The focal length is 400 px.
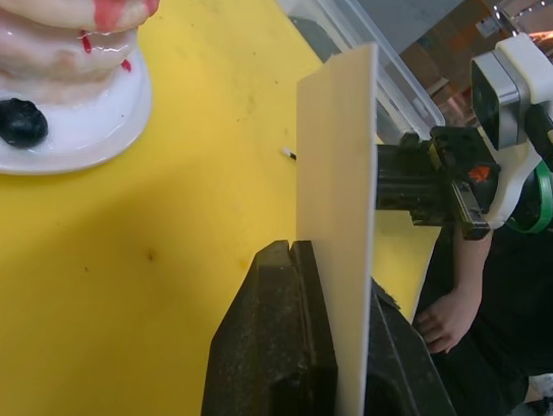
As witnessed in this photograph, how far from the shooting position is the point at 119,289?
0.119 m

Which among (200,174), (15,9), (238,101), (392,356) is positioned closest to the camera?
(392,356)

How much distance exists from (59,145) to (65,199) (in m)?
0.017

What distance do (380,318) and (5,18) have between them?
11.0cm

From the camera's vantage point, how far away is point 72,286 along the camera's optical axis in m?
0.109

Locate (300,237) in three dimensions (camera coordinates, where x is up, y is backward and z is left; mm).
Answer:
(-7, -100, -6)

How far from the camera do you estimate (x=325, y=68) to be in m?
0.077

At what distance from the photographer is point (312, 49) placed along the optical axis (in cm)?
38.6

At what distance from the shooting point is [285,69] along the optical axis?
31.0 cm

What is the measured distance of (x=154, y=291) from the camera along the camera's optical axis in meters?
0.127

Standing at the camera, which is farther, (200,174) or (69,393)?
(200,174)

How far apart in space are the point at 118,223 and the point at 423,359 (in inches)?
4.05

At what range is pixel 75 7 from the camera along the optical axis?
102mm

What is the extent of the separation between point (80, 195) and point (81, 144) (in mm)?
16

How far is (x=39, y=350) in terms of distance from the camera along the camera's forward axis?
0.313ft

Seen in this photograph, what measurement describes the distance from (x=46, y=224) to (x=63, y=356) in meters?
0.038

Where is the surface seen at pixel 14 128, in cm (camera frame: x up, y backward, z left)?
(2.1, -10.5, 7.0)

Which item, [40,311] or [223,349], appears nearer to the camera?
[223,349]

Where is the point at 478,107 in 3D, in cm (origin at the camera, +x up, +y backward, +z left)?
(5.2, -21.4, -10.6)

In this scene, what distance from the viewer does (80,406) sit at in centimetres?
9.5

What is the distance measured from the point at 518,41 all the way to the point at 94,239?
0.205 m

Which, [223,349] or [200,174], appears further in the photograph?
[200,174]

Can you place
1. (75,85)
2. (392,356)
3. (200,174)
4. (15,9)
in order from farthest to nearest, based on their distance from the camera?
(200,174), (75,85), (15,9), (392,356)
